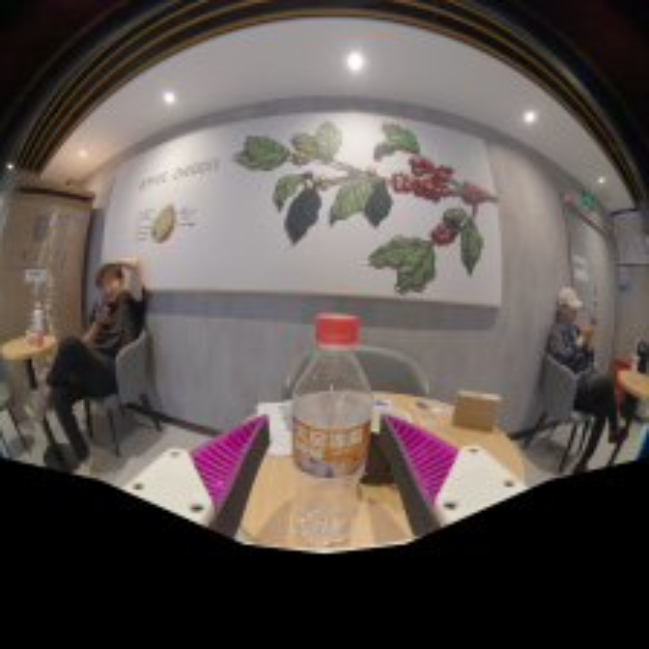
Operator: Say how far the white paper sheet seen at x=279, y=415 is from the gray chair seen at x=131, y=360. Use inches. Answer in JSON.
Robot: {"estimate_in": 49.7}
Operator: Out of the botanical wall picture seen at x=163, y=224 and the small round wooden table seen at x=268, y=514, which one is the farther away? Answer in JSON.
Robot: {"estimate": "botanical wall picture"}
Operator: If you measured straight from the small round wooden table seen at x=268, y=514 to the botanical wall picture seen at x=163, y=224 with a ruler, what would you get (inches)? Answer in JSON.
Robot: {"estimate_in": 69.8}
